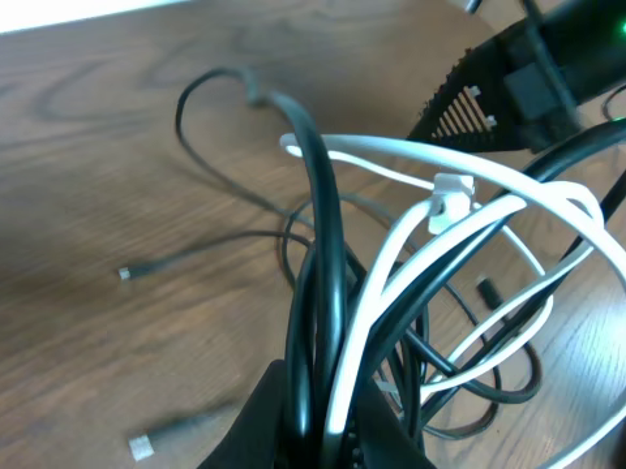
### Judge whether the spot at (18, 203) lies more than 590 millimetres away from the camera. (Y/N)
N

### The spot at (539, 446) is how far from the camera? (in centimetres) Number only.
40.5

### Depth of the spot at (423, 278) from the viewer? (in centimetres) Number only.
9.1

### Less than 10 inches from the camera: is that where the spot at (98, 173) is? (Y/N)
N

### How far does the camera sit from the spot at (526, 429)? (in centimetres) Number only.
40.9

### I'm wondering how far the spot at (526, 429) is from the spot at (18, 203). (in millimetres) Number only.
500

